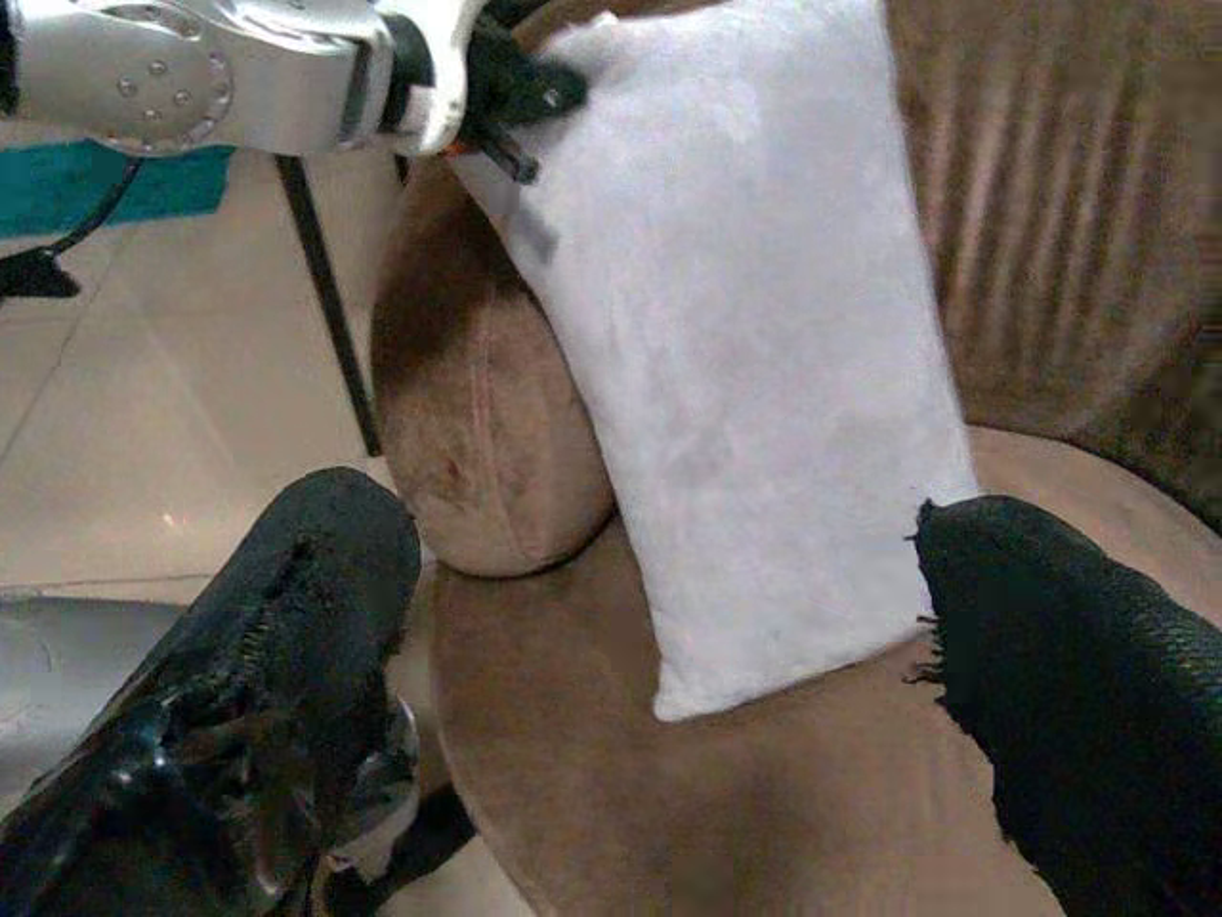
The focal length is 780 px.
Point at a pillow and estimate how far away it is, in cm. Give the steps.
Location: (715, 239)
Opposite edges: (583, 393), (926, 267)
Size in the image = √((926 − 583)² + (393 − 267)²) = 365 px
Real size ≈ 22.9 cm
Distance from the camera = focal length × real size ÷ size in the image = 780 × 22.9 ÷ 365 = 48.9 cm
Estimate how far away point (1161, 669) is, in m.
0.064
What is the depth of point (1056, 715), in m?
0.077
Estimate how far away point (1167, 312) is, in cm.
60.9
